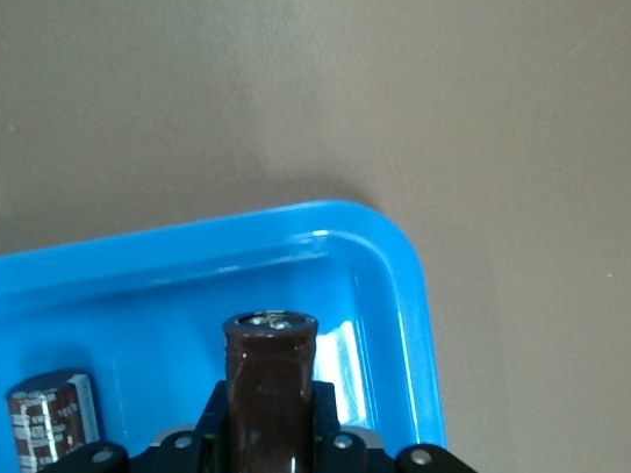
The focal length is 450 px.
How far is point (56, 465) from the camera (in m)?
0.107
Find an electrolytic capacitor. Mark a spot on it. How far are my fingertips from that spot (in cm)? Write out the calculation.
Where the fingertips would meet: at (274, 424), depth ≈ 16.4 cm
Electrolytic capacitor: at (270, 388), depth ≈ 12.9 cm
Forward = object depth - fingertip depth = 12.9 - 16.4 = -3.5 cm
Right of the fingertips ≈ 0.1 cm
Down from the fingertips ≈ -2.4 cm
Distance = √(forward² + right² + down²) = √((-3.5)² + 0.1² + (-2.4)²) = 4.2 cm
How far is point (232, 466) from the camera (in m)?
0.134
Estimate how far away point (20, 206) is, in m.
0.186
